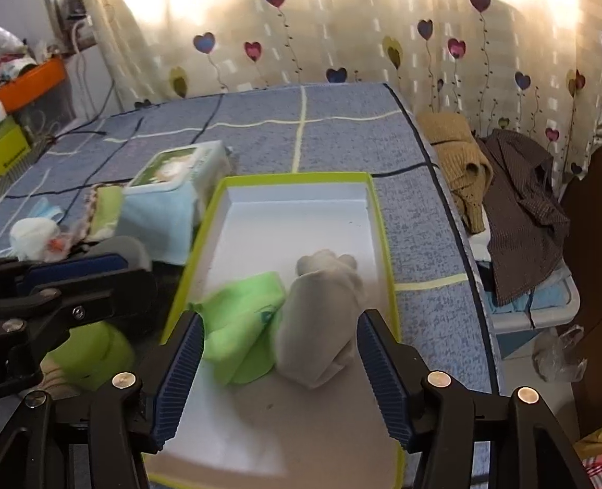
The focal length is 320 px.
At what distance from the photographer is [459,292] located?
233mm

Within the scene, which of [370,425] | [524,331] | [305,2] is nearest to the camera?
[370,425]

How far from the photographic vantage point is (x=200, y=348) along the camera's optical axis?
112 millimetres

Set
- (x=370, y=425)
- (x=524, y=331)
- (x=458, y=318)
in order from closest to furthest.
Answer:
(x=370, y=425) < (x=458, y=318) < (x=524, y=331)

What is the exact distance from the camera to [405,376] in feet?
0.260

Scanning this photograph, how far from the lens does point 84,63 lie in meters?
0.634

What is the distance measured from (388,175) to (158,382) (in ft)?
1.100

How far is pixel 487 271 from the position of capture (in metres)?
0.570

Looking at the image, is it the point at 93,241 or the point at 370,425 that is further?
the point at 93,241

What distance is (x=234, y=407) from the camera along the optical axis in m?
0.194

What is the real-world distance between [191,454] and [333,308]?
13.7 cm

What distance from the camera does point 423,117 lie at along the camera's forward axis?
59.2cm

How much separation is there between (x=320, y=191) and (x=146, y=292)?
23.3cm

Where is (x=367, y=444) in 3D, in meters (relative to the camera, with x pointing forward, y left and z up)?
(0.170, -0.044, -0.125)

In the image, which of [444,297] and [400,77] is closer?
[444,297]

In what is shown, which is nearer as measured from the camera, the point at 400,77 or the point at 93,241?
the point at 93,241

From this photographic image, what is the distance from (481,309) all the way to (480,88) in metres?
0.674

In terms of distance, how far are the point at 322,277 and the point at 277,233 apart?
0.122 m

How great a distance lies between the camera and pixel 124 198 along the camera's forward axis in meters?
0.258

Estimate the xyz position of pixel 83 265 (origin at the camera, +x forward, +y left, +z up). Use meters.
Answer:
(0.130, 0.105, -0.011)

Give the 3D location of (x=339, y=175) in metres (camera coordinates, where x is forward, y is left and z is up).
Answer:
(0.316, -0.039, 0.069)

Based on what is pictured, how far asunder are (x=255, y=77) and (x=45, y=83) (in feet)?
1.898

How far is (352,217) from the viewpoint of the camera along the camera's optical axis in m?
0.314
